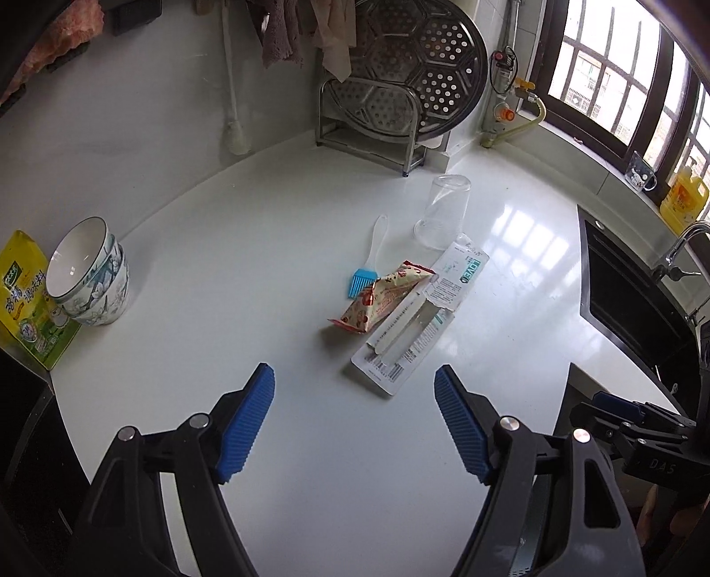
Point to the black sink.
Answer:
[630,293]

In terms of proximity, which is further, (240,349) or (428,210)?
(428,210)

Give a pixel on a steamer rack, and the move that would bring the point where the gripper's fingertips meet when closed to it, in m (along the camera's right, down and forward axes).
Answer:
(400, 76), offset (0.077, -0.406, 0.210)

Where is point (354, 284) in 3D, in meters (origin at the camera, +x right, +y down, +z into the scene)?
(0.000, -0.014, 0.302)

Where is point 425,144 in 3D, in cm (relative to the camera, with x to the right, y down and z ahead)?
(12.3, -26.6, 40.7)

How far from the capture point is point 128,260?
12.00 inches

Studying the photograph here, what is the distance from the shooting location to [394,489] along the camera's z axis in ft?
0.611

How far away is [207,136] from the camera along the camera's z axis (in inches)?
12.71

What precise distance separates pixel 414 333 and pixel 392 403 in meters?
0.070

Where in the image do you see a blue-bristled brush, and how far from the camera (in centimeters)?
(368, 262), 32.9 centimeters

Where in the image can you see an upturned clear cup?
(444, 213)

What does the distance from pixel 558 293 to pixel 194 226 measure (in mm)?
565

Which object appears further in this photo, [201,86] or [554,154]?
[554,154]

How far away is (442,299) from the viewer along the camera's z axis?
0.904 ft

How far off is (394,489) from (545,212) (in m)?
0.575

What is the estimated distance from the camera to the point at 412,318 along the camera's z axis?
26.6 centimetres

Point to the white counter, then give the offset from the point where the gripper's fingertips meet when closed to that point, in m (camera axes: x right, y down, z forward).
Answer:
(275, 275), offset (-0.092, -0.060, 0.178)

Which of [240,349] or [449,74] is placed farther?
[449,74]

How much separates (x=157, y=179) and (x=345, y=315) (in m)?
0.340

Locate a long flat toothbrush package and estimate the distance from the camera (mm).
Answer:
(422, 320), 264 mm

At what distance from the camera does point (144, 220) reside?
0.308 meters

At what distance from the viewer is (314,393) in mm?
234

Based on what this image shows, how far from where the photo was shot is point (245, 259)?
32.0 centimetres
